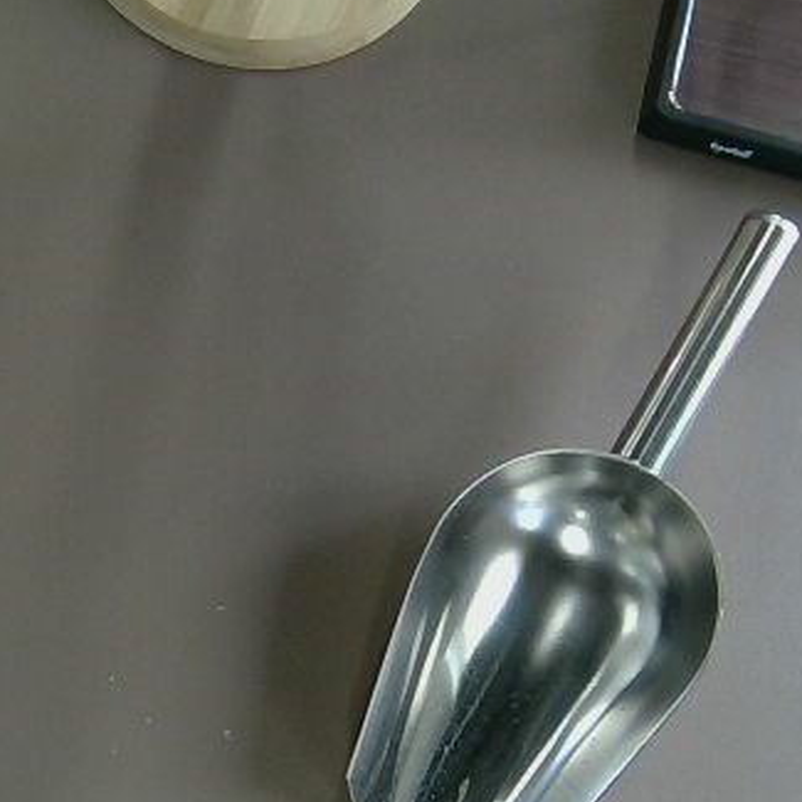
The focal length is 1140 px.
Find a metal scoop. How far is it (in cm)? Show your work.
Position in the image: (553, 628)
Edge pixels: (482, 479), (716, 596)
Size in the image = √((716 − 482)² + (596 − 479)²) = 262 px
True size ≈ 8.3 cm
Depth = focal length × true size ÷ size in the image = 1140 × 8.3 ÷ 262 = 36.1 cm
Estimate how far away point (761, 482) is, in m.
0.415
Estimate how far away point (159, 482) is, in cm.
39.6
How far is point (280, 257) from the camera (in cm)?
41.0
